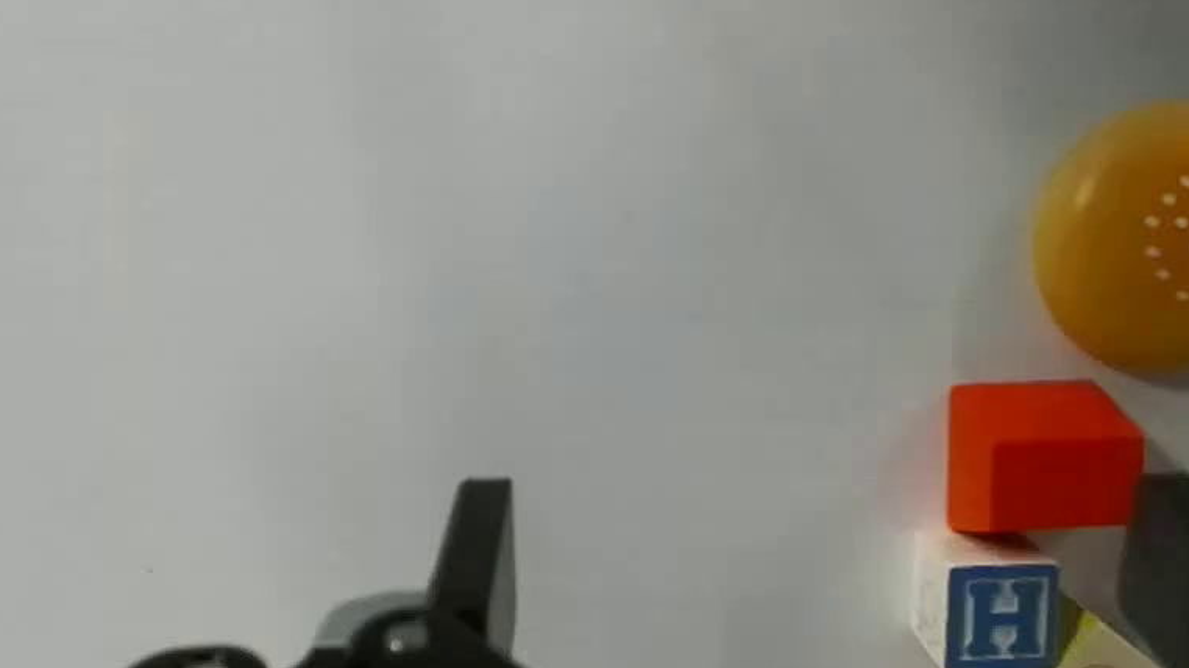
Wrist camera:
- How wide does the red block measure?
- About 46 mm.
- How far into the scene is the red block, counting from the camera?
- Around 277 mm.
